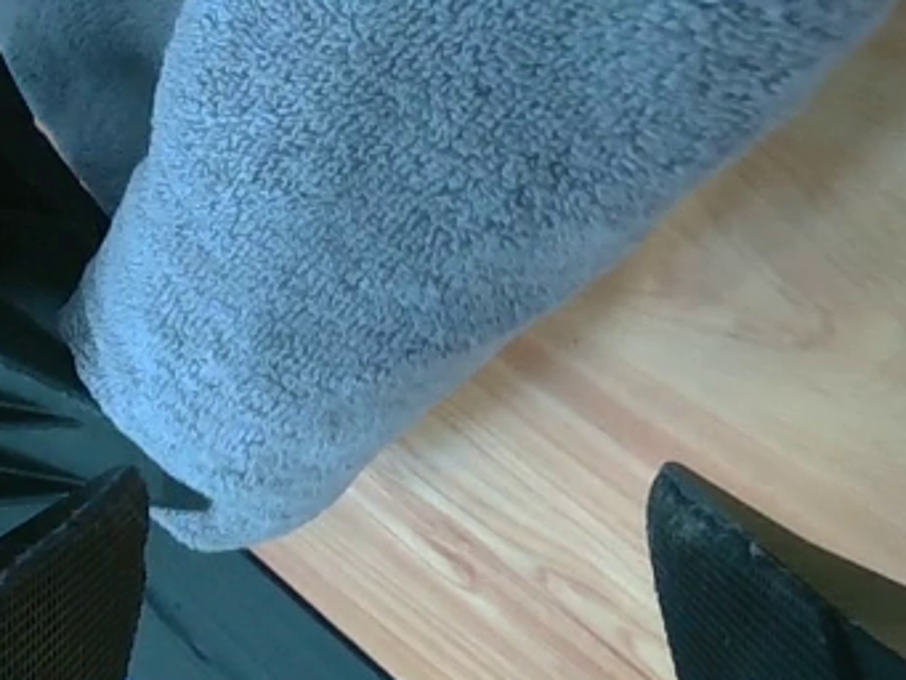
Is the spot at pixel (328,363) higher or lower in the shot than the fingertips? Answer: Higher.
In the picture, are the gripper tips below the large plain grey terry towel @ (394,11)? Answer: Yes.
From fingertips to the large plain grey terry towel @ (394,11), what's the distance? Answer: 6.6 cm.
